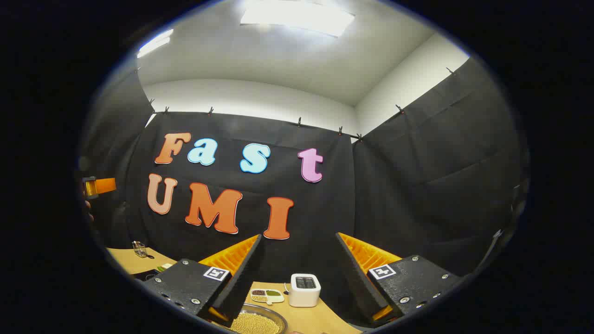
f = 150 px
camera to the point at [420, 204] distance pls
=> roughly 50.5 cm
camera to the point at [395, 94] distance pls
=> roughly 139.2 cm
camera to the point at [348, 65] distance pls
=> roughly 154.9 cm
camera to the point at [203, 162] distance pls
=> roughly 80.4 cm
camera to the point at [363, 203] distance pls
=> roughly 86.9 cm
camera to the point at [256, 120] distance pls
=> roughly 96.8 cm
